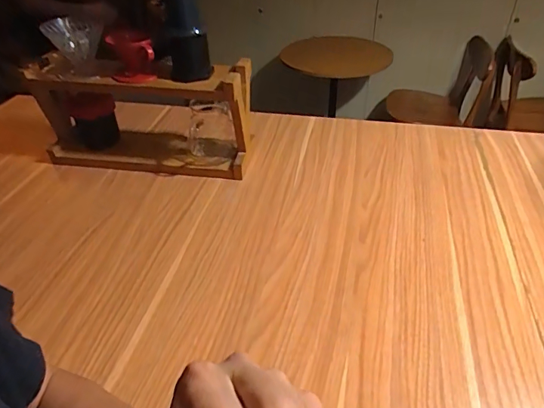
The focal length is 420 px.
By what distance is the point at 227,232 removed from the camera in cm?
77.2

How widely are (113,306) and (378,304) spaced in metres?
0.401

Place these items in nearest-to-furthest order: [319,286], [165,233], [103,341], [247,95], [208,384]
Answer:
[208,384] < [103,341] < [319,286] < [165,233] < [247,95]

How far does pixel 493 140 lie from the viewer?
3.155ft

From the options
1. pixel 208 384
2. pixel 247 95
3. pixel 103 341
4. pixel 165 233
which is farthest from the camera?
pixel 247 95

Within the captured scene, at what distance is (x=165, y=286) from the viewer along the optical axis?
0.652 meters

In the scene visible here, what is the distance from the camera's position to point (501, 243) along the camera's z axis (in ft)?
2.359

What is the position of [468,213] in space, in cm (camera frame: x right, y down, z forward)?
(36.4, 1.8, 78.3)

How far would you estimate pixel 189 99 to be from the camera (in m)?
0.786

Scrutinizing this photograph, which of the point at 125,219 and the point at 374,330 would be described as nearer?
the point at 374,330

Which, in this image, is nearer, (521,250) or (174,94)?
(521,250)

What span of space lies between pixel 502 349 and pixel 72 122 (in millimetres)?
900

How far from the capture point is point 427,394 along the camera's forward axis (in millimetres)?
513

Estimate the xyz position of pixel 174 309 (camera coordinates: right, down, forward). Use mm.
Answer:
(-144, 156, 626)

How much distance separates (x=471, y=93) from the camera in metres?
2.447

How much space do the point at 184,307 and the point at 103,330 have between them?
4.59 inches

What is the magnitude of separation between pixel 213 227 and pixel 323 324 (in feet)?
0.942

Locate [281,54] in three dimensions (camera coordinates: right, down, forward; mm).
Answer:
(49, -771, 2182)

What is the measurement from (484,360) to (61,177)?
2.860 ft

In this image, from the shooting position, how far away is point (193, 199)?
0.841 meters

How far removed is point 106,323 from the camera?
61.7 centimetres

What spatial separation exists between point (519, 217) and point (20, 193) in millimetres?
1022

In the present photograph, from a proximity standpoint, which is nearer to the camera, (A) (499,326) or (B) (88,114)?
(A) (499,326)
